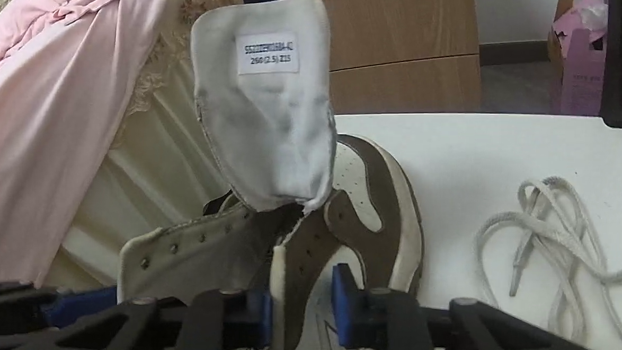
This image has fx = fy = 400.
Q1. With pixel rows counted downward from the top edge, which has the larger row number, the shoe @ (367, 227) or the white tongue?
A1. the shoe

Q2. In pixel coordinates with the origin at the top-left and y increasing downward, which has the smaller y value: the white tongue or the shoe?
A2. the white tongue

Q3. If the white tongue were mistakenly moved to exactly where the shoe is, would it shift to the left or right?
A3. right

Q4. If a sideways scanning beam hits the white tongue after the shoe, is it travelling toward the left or right?
A4. left

